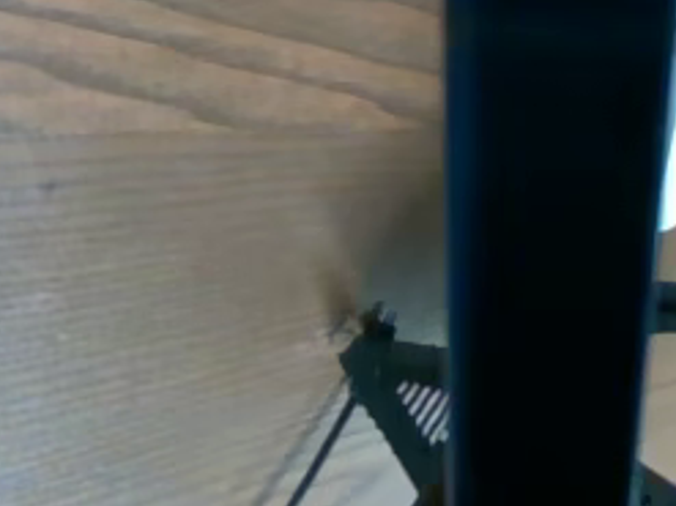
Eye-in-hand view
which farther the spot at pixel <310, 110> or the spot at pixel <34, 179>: The spot at pixel <310, 110>.
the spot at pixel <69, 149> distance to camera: 29 cm.
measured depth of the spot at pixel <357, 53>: 35 cm.
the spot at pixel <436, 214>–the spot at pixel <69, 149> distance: 18 cm.
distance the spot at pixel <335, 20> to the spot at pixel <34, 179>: 12 cm.
